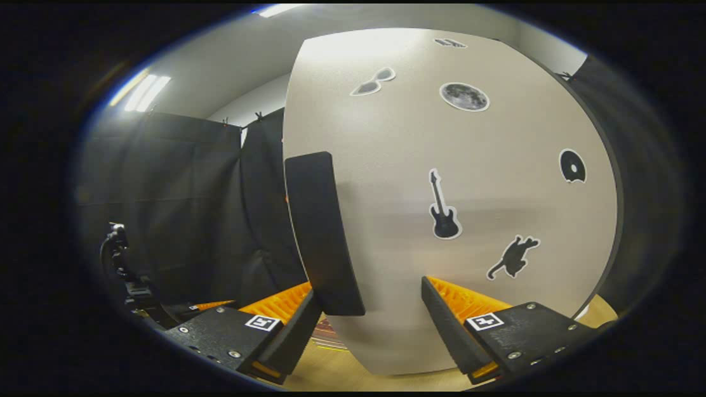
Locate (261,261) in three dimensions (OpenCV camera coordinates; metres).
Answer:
(-0.387, 0.282, 0.681)

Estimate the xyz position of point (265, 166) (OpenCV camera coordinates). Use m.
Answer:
(-0.366, -0.155, 0.721)

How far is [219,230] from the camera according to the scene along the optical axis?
0.501 m

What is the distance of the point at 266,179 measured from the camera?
28.67 inches

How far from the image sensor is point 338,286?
0.121 meters

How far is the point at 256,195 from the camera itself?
2.391 feet

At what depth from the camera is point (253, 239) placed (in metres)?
0.694

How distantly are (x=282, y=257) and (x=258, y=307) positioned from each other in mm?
755

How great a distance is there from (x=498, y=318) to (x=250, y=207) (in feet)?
2.786

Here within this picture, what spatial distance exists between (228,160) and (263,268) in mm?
505

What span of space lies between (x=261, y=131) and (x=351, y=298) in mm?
818

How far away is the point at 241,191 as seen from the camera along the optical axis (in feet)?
2.215

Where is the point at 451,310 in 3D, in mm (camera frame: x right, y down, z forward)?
(54, 72, 79)

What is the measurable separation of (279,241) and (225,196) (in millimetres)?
330

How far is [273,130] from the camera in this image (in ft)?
2.317

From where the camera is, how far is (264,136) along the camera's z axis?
706mm

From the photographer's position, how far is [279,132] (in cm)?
71.0
